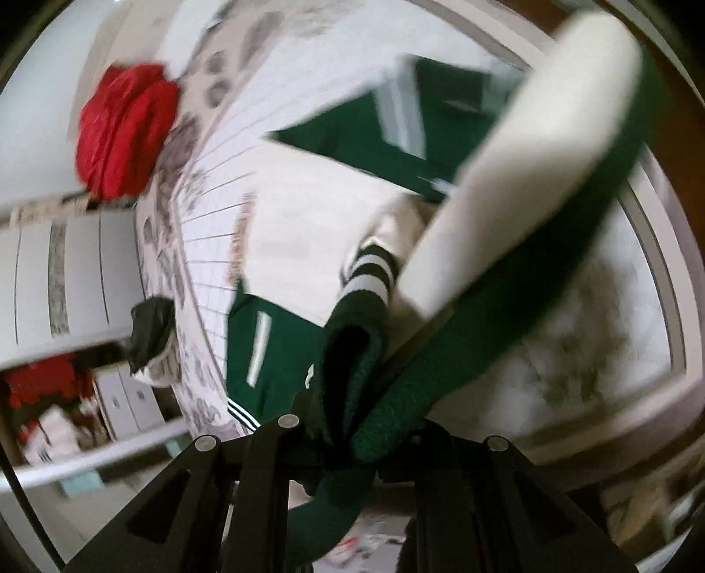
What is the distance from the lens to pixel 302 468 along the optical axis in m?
0.066

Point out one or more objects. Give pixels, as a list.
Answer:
- striped cuff (370, 269)
